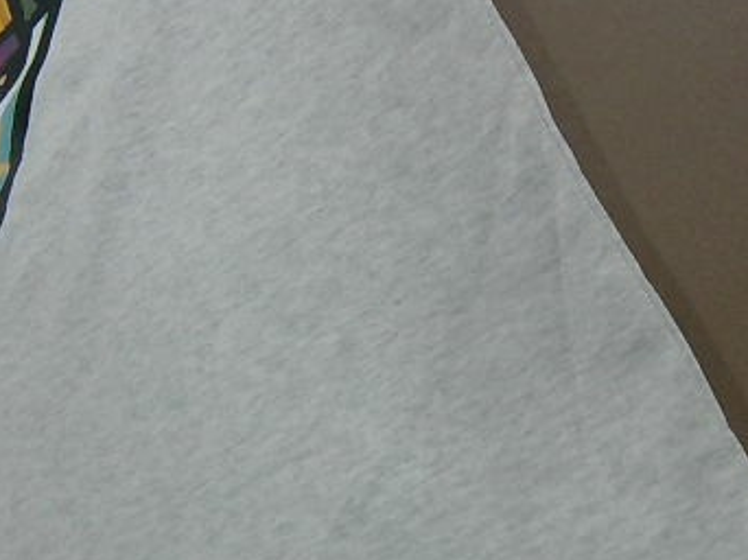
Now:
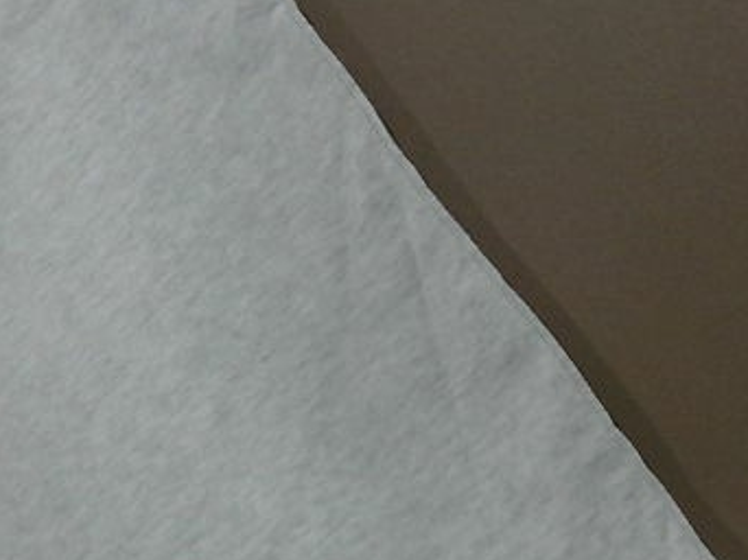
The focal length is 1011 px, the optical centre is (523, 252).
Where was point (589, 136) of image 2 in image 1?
[746, 152]
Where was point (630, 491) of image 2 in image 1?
[735, 489]
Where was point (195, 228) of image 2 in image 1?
[347, 169]
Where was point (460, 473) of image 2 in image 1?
[569, 442]
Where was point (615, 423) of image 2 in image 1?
[729, 424]
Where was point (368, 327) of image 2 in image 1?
[501, 291]
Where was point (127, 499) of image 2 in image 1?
[242, 408]
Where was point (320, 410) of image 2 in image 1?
[442, 359]
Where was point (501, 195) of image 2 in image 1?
[651, 192]
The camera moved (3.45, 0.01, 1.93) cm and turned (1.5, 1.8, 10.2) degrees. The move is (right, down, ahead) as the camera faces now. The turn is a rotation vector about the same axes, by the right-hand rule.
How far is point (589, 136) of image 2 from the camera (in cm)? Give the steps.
Same point in image 1: (746, 152)
Lens distortion: small
Without the rotation = (746, 152) rotated by (-1.5, -1.8, -10.2) degrees = (694, 144)
Disparity in x = 694 - 589 = 105 px
Pixels from centre = 694 - 523 = 171 px
Depth = (focal length × move right - pixels from centre × move ahead) / disparity = (1011 × 3.45 - 171 × 1.93) / 105 = (3487.95 - 330.03) / 105 = 3157.92 / 105 = 30.1 cm
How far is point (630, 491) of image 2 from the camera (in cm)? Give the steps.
Same point in image 1: (735, 489)
Lens distortion: small
Without the rotation = (735, 489) rotated by (-1.5, -1.8, -10.2) degrees = (744, 477)
Disparity in x = 744 - 630 = 114 px
Pixels from centre = 744 - 523 = 221 px
Depth = (focal length × move right - pixels from centre × move ahead) / disparity = (1011 × 3.45 - 221 × 1.93) / 114 = (3487.95 - 426.53) / 114 = 3061.42 / 114 = 26.9 cm
